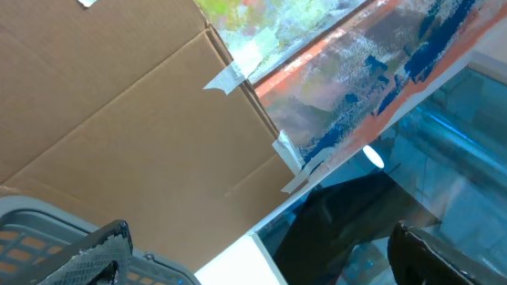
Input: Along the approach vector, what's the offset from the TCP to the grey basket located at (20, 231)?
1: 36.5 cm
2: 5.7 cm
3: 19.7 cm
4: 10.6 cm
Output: 3
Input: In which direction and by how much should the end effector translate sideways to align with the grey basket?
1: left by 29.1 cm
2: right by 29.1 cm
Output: 1
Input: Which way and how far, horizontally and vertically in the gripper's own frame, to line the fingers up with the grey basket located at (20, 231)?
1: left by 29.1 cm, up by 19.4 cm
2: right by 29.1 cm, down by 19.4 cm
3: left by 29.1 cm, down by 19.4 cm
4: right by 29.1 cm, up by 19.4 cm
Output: 3
